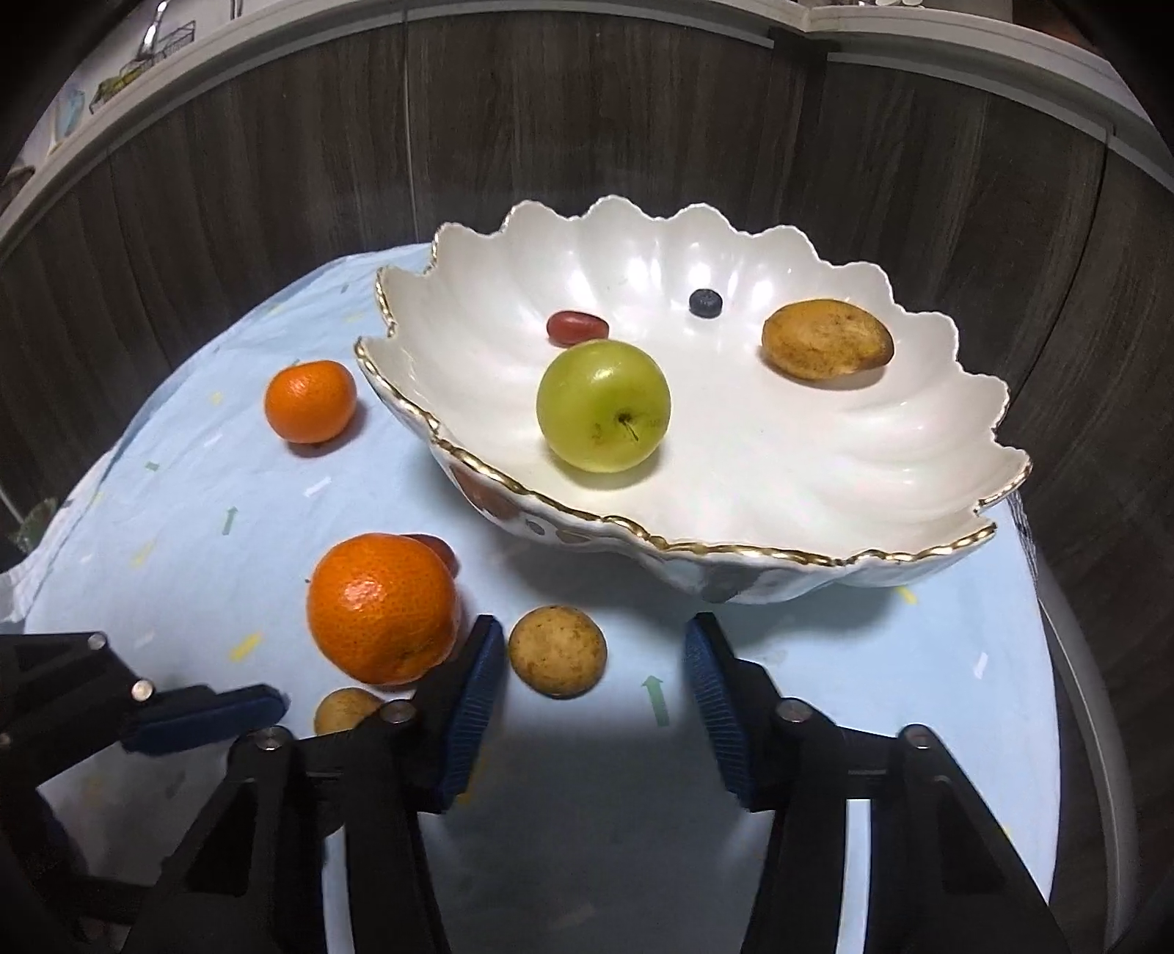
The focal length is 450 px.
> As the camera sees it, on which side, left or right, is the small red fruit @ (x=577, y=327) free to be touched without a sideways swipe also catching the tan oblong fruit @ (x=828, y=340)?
left
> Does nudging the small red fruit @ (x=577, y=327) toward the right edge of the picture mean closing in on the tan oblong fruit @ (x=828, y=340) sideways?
yes
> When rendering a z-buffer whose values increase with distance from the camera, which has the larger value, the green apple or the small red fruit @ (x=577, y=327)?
the small red fruit
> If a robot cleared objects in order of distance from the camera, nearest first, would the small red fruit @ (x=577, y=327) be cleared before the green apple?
no
